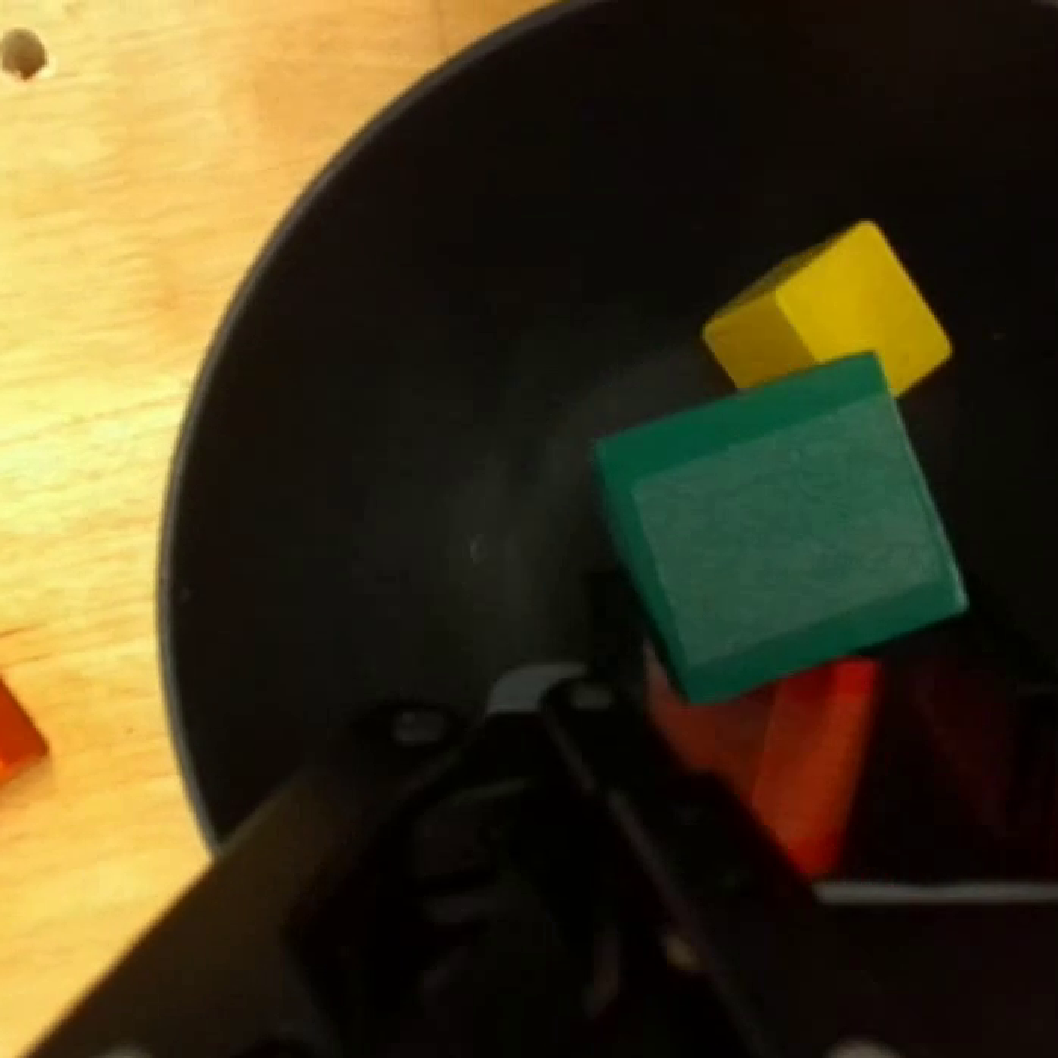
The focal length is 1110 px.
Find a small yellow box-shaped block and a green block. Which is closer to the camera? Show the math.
Small yellow box-shaped block: at (832, 308), depth ≈ 17.3 cm
Green block: at (772, 513), depth ≈ 14.4 cm
Depths: 14.4 < 17.3
Answer: green block
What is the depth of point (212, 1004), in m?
0.081
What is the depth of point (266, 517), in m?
0.159
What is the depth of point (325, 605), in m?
0.171
